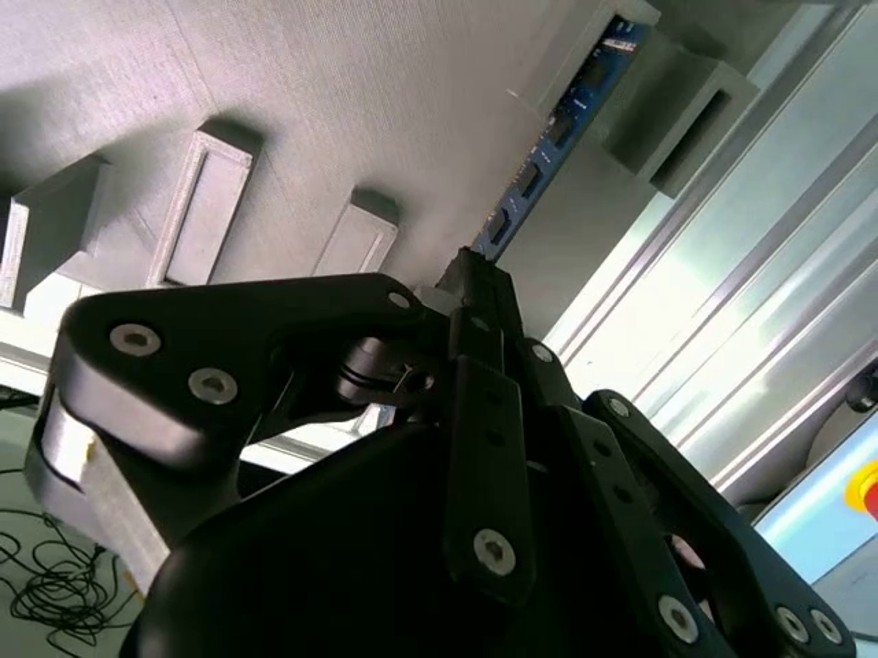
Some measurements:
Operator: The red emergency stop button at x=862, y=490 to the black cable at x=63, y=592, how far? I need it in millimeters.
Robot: 1838 mm
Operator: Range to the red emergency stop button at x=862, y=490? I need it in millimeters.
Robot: 228 mm
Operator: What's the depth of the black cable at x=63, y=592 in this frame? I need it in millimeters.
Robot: 1460 mm
